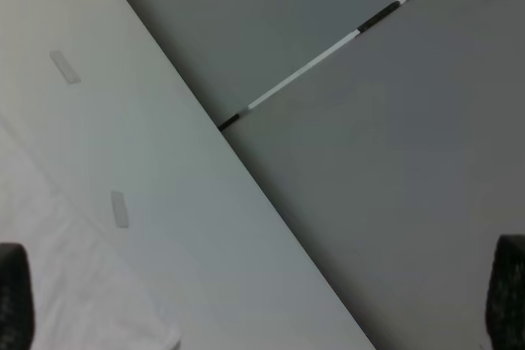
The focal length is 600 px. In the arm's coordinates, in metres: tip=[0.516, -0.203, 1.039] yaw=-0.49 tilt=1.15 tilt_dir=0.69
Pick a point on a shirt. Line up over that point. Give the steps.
Shirt: at (12, 218)
Going straight down, the gripper lands: below the picture
Error right in the picture ~ 0.057 m
Error up in the picture ~ 0.144 m
Picture right, in the arm's axes = (cos(yaw), sin(yaw)) = (cos(-0.49), sin(-0.49)) = (0.882, -0.471)
Picture up, in the arm's axes = (-sin(yaw), cos(yaw)) = (0.471, 0.882)
Move = error right * picture right + error up * picture up = 0.057 * (0.882, -0.471) + 0.144 * (0.471, 0.882) = (0.118, 0.100) m
Goal = tip + move = (0.516, -0.203) + (0.118, 0.100) = (0.634, -0.103) m
Length of the move = sqrt(0.118**2 + 0.100**2) = 0.155 m
Lined up before the move (within 0.02 m)? 0.155 >= 0.02, so no
